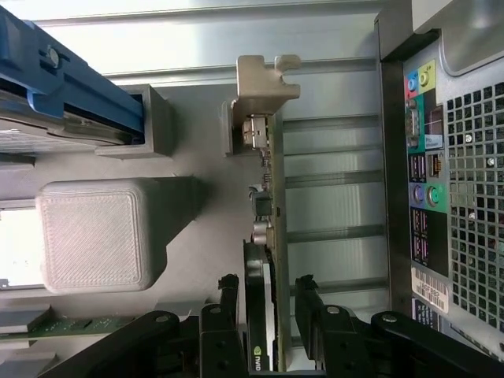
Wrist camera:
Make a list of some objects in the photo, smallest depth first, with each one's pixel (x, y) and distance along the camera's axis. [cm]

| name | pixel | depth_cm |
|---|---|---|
| white plastic box | [105, 235] | 7.3 |
| green circuit board | [50, 327] | 20.0 |

